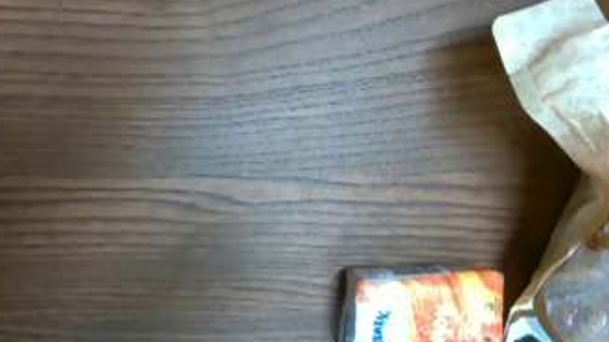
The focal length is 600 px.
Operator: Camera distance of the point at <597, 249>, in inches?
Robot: 11.1
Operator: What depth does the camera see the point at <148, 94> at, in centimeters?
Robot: 29.2
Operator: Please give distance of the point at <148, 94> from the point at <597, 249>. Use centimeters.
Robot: 22.1
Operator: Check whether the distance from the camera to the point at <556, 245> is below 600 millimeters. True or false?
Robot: true
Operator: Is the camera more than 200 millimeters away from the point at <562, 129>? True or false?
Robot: true
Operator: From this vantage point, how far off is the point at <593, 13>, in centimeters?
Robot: 27.4
